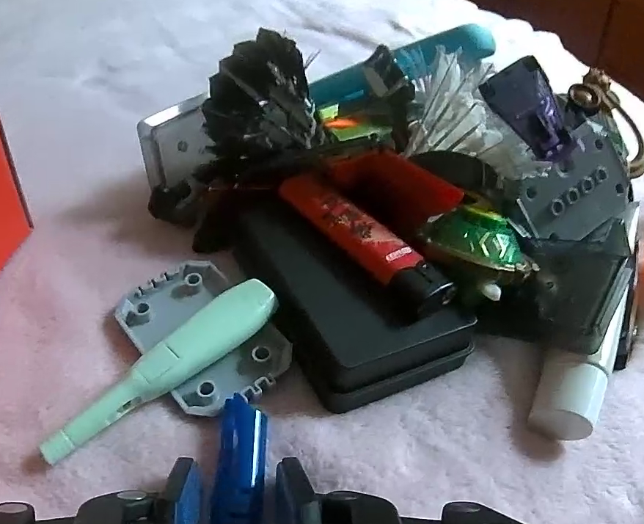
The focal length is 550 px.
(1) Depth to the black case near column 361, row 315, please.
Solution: 19.0 centimetres
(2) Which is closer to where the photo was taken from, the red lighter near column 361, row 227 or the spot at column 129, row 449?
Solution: the spot at column 129, row 449
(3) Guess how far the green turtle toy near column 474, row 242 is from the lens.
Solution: 20.4 centimetres
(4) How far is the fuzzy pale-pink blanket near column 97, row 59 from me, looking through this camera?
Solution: 44.1 centimetres
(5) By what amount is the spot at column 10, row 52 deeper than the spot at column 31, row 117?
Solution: 12.4 centimetres
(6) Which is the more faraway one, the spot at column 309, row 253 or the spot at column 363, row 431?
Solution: the spot at column 309, row 253
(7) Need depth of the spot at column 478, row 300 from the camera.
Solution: 19.9 centimetres
